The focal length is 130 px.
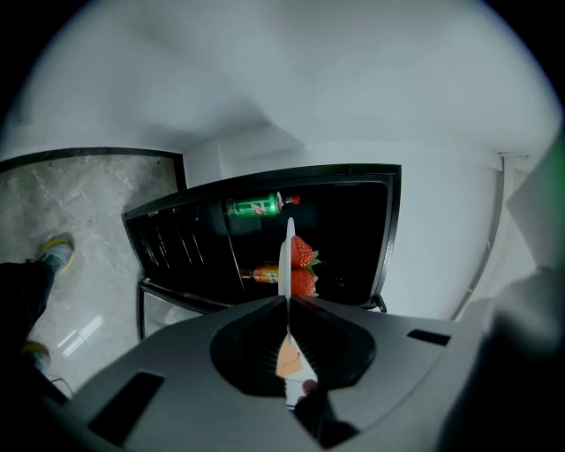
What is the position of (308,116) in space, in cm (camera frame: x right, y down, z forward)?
(11.0, -49.3, 49.3)

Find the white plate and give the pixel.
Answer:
(289, 247)

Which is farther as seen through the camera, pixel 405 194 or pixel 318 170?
pixel 405 194

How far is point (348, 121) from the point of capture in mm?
482

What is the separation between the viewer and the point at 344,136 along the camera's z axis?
1.693 ft

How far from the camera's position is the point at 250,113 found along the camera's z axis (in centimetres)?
44.4

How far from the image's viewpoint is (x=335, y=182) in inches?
8.63

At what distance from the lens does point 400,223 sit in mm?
585

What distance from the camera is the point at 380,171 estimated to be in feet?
0.657

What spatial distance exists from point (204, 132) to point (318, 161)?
1.925ft

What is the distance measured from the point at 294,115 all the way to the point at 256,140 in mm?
229

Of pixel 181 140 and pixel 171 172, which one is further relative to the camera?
pixel 171 172

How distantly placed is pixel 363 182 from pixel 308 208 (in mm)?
248

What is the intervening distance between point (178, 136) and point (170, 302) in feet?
2.517

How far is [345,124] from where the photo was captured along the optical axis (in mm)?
492

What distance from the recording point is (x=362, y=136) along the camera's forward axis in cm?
49.9

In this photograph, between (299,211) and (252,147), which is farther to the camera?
(252,147)

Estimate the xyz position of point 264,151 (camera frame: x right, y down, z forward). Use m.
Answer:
(-0.099, -0.382, 0.617)
